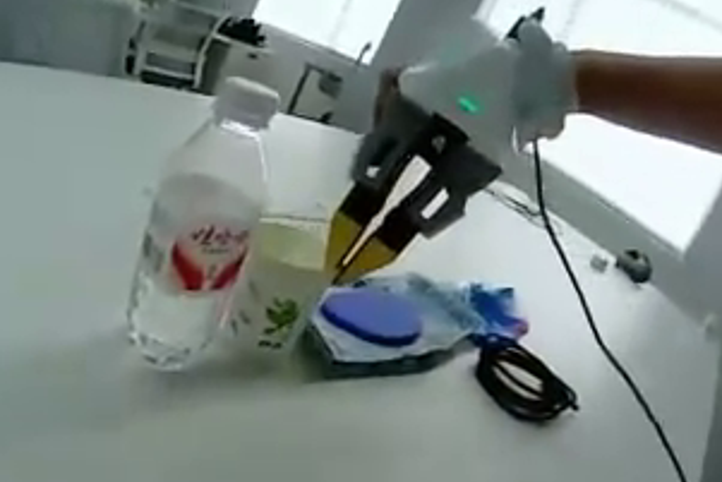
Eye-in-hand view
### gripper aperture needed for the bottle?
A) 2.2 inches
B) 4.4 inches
A

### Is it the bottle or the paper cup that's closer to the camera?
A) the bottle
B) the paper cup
A

